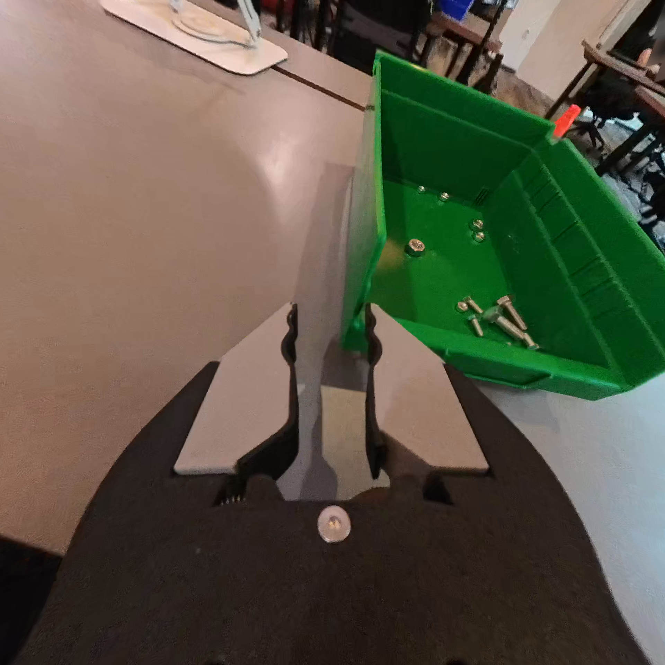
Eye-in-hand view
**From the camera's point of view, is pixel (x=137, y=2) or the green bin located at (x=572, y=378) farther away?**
Pixel (x=137, y=2).

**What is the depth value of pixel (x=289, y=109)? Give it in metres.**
Roughly 0.381 metres.

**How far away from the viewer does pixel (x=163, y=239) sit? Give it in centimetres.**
Roughly 21.6 centimetres.

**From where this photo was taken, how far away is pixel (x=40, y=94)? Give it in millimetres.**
Roughly 263 millimetres.

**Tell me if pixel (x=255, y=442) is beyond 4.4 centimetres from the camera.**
Yes.

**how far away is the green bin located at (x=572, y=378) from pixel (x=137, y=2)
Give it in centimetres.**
Roughly 72.7 centimetres.

